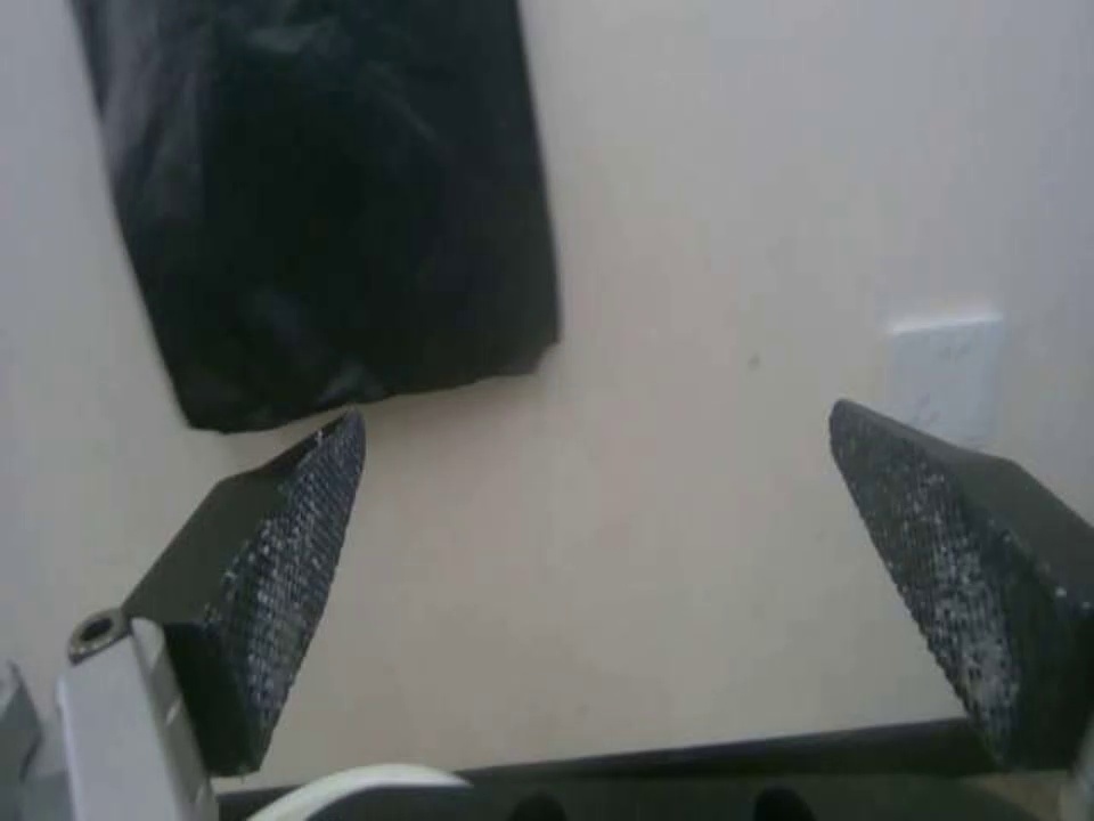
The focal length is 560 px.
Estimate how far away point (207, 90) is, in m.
0.362
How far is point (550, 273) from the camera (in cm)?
44.7
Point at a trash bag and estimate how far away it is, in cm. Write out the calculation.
Position in the image: (325, 167)
Edges: (119, 221), (540, 159)
Span in pixels = sqrt((540 - 119)**2 + (221 - 159)**2) = 426 px
Physical span ~ 30.3 cm
Depth = focal length * physical span / span in pixels = 560 * 30.3 / 426 = 39.8 cm
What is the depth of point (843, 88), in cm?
40.6
